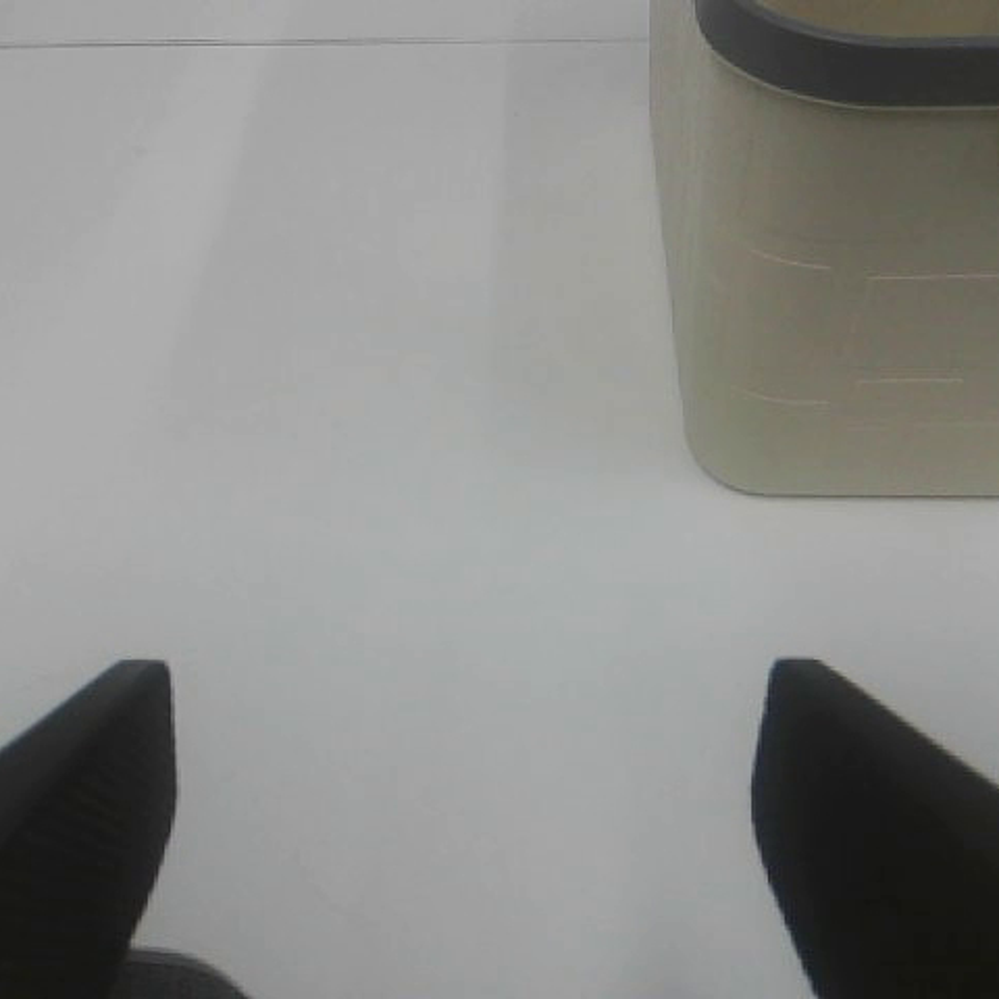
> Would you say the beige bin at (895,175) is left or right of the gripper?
right
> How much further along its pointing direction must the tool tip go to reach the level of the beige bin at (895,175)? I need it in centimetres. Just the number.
21.2
